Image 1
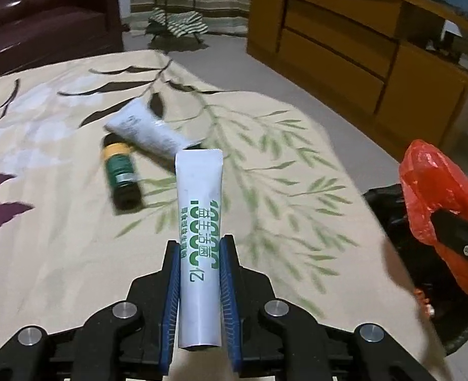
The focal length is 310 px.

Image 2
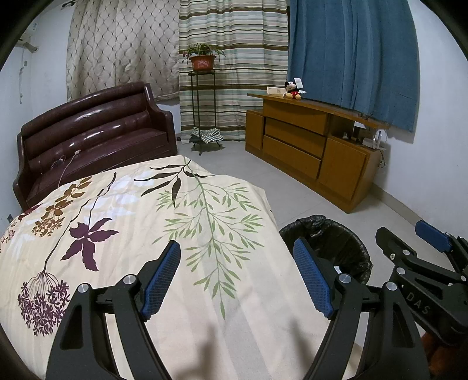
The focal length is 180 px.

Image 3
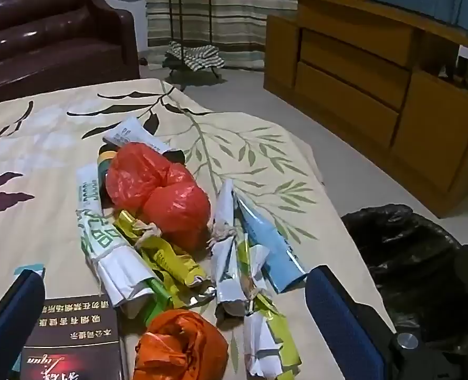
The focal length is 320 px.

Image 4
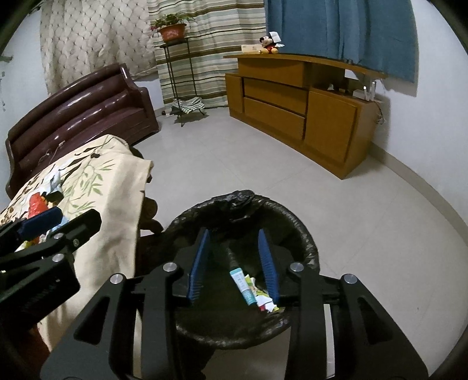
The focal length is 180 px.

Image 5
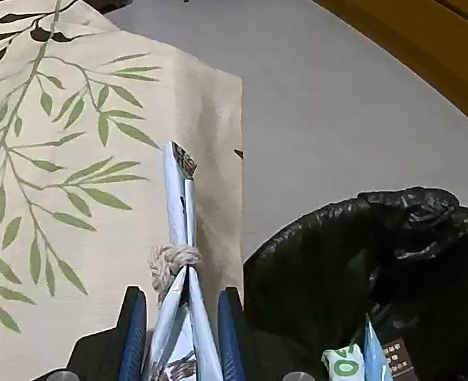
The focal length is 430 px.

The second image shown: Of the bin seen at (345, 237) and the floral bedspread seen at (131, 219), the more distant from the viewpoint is the bin.
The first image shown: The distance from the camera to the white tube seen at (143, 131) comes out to 9.4 inches.
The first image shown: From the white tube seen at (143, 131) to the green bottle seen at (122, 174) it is 2.0 inches.
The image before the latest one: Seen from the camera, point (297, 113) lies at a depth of 42.2 inches.
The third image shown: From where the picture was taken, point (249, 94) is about 76.8 inches away.
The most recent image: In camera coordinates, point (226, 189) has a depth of 8.8 inches.
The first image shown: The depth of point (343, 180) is 9.8 inches.
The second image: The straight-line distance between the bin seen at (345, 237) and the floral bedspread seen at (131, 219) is 19.2 inches.
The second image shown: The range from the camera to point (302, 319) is 6.0 inches.
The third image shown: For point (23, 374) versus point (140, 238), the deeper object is point (140, 238).
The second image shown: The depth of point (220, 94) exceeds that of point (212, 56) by 20.2 inches.
